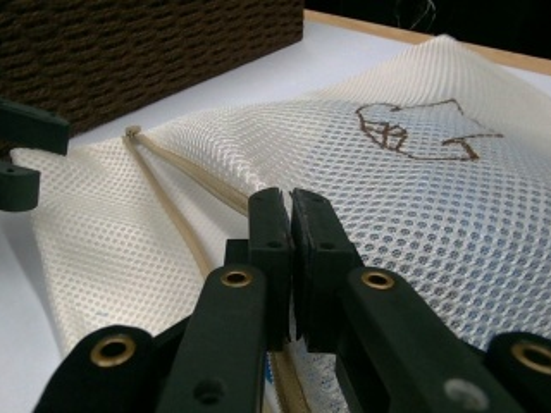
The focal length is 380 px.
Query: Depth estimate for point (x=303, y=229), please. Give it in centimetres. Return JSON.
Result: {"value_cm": 9.0}
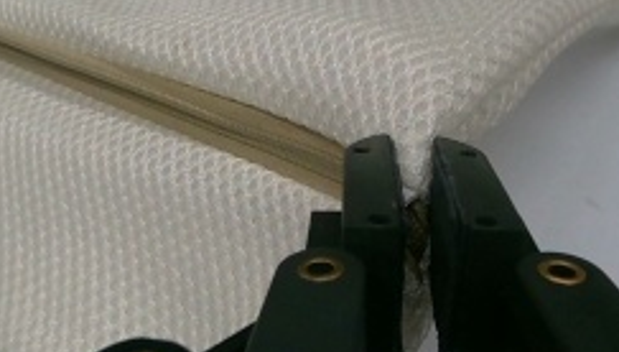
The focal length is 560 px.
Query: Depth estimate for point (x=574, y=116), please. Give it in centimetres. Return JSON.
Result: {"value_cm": 18.8}
